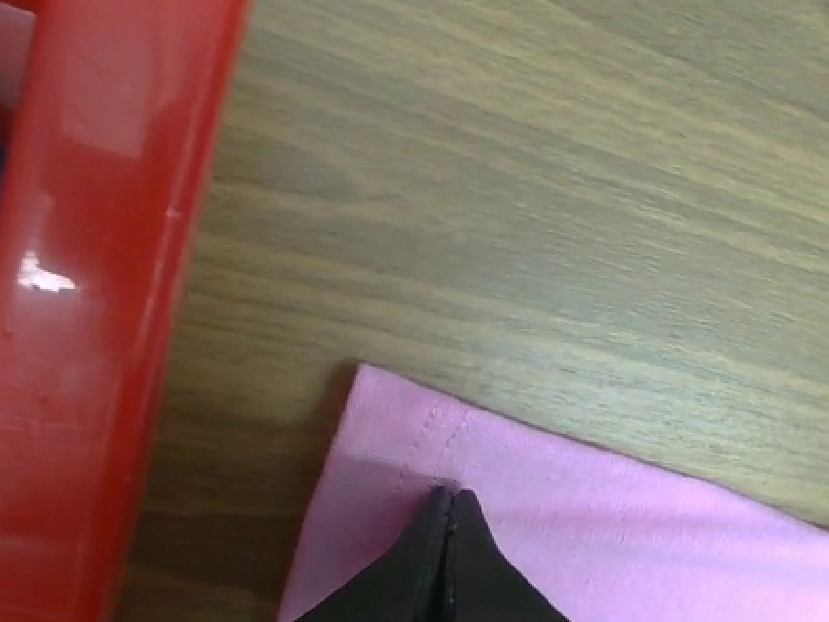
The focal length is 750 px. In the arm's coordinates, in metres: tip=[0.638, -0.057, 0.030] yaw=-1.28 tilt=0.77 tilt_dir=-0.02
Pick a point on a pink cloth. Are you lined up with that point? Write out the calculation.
Pink cloth: at (649, 554)
Going straight down, the gripper lands at: (446, 501)
Error right in the image ≈ 0.046 m
Error up in the image ≈ -0.016 m
Image right, in the arm's axes = (cos(yaw), sin(yaw)) = (cos(-1.28), sin(-1.28)) = (0.287, -0.958)
Image up, in the arm's axes = (-sin(yaw), cos(yaw)) = (0.958, 0.287)
Move = error right × image right + error up × image up = 0.046 × (0.287, -0.958) + (-0.016) × (0.958, 0.287) = (-0.002, -0.049) m
Goal = tip + move = (0.638, -0.057) + (-0.002, -0.049) = (0.636, -0.106) m
Distance to move = √((-0.002)² + (-0.049)²) = 0.049 m
Lined up (within 0.02 m)? 0.049 ≥ 0.02, so no
